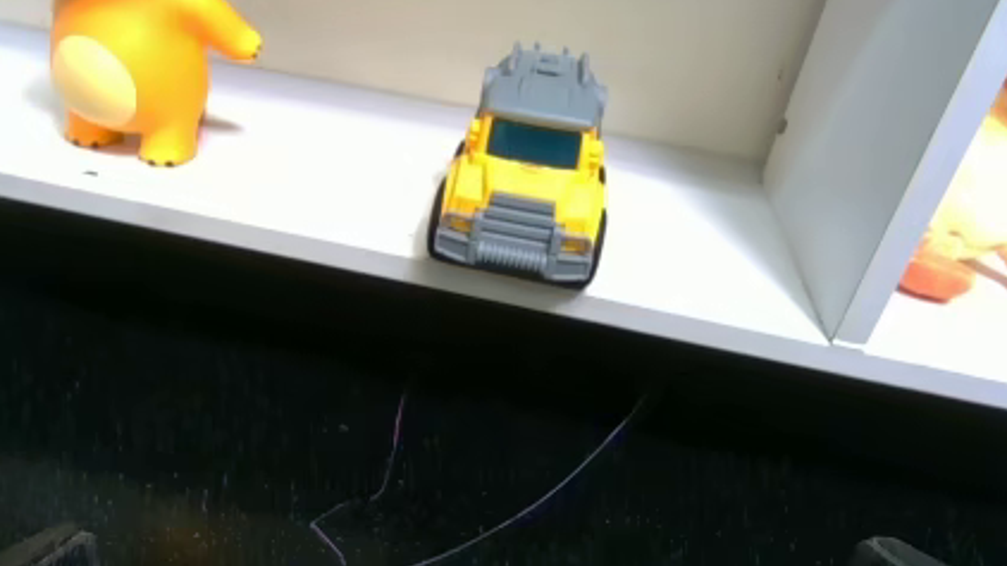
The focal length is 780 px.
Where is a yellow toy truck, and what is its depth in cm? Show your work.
Position in the image: (519, 213)
Edge pixels: (460, 147), (605, 176)
Apparent size = √((605 − 460)² + (176 − 147)²) = 148 px
Physical size ≈ 5.3 cm
Depth = focal length × physical size ÷ apparent size = 780 × 5.3 ÷ 148 = 27.9 cm
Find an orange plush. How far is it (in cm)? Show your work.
Position in the image: (141, 20)
Edge pixels: (54, 51), (233, 10)
Apparent size = √((233 − 54)² + (51 − 10)²) = 184 px
Physical size ≈ 7.4 cm
Depth = focal length × physical size ÷ apparent size = 780 × 7.4 ÷ 184 = 31.4 cm
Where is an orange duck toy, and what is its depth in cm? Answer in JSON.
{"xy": [991, 213], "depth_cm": 32.6}
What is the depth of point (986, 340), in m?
0.308
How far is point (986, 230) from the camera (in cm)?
32.7
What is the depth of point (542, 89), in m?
0.277
